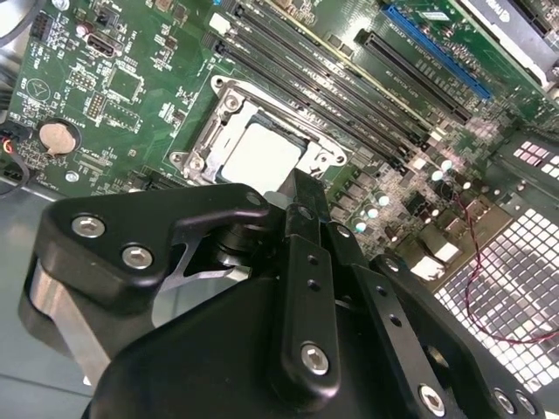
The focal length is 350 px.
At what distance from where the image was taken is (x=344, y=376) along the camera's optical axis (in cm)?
7.2

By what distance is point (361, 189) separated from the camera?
0.249 meters

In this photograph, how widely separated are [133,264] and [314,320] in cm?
4.0

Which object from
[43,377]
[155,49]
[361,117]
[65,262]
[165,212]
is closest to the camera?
[65,262]

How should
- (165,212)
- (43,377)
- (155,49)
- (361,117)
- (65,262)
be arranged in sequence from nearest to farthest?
(65,262)
(165,212)
(43,377)
(155,49)
(361,117)

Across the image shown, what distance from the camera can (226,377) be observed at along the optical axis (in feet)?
0.202

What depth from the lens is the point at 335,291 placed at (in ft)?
0.348

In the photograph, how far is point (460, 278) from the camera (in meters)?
0.254

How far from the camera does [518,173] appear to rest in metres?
0.233

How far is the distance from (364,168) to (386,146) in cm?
2.1

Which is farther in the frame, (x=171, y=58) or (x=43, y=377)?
(x=171, y=58)

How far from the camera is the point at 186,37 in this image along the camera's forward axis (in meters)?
0.194

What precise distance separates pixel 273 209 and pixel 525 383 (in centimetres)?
18.5

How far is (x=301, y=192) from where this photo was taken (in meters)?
0.145

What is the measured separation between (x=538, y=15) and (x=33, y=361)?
31.7cm

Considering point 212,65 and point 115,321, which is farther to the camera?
point 212,65

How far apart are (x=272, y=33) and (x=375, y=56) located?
6.4 cm

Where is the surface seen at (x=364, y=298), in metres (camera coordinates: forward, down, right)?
(0.091, 0.024, 0.023)

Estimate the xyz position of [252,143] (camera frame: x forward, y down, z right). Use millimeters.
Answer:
(221, -40, -16)

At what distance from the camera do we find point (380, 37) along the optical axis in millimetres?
198

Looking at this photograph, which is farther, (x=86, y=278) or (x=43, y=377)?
(x=43, y=377)

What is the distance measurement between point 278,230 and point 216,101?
12.6 cm

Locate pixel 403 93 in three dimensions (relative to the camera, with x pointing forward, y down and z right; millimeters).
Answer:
(222, -73, 81)
